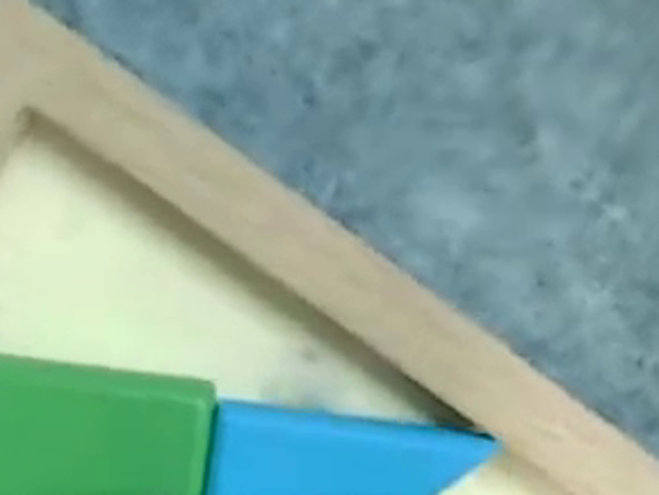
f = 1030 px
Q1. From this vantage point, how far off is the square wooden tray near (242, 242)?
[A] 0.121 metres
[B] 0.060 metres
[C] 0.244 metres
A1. A

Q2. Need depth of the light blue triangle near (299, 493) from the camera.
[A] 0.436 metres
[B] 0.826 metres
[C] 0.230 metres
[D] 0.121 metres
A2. D

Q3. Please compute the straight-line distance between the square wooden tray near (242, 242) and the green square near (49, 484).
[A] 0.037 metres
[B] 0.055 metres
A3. A

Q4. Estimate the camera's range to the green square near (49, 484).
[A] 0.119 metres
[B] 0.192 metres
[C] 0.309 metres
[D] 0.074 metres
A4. A

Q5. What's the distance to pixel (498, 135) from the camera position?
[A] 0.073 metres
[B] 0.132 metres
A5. B

